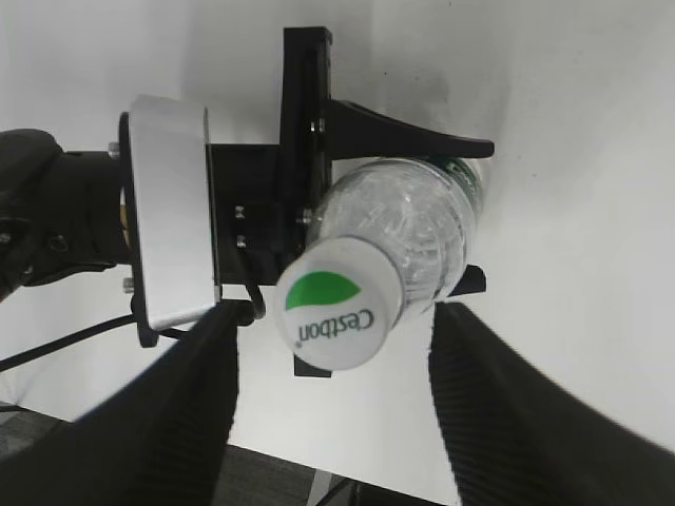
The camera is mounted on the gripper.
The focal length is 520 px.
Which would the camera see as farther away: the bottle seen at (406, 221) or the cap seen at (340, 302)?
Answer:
The bottle.
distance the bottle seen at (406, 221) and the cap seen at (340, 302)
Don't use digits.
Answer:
Five centimetres.
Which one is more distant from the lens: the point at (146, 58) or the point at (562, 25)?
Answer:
The point at (146, 58).
